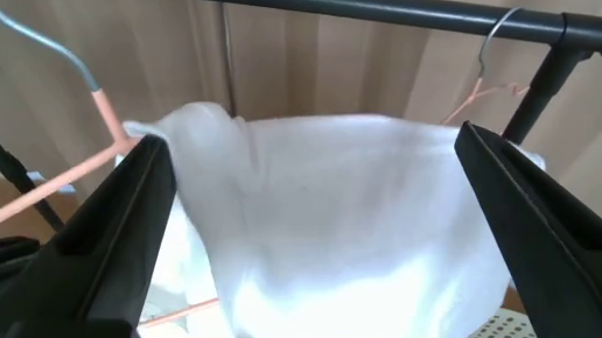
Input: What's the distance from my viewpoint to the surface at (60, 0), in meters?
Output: 0.675 meters.
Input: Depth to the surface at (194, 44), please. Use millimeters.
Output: 746 millimeters.
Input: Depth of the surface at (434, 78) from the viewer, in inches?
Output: 30.3 inches.
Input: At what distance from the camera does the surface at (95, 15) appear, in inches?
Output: 27.6 inches.
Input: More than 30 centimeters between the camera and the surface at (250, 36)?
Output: Yes.
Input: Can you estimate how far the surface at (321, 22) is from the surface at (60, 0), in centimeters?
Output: 49.2 centimeters.
